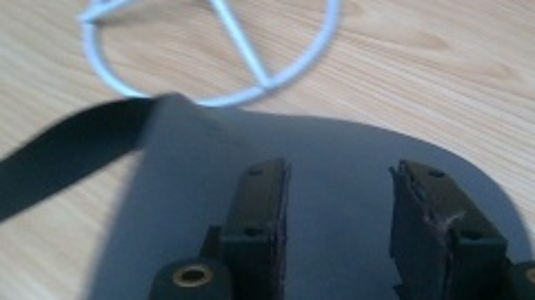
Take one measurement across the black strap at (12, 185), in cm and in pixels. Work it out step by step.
True size ≈ 2.4 cm
Opposite edges: (0, 161), (24, 209)
Apparent size = √((24 − 0)² + (209 − 161)²) = 54 px
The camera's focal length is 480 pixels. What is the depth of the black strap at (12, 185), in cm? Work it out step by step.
Depth = focal length × true size ÷ apparent size = 480 × 2.4 ÷ 54 = 21.3 cm
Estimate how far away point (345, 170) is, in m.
0.209
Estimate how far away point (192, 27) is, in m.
0.262
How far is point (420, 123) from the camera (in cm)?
22.3
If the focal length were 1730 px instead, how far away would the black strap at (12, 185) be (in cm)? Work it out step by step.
Depth = focal length × true size ÷ apparent size = 1730 × 2.4 ÷ 54 = 76.9 cm
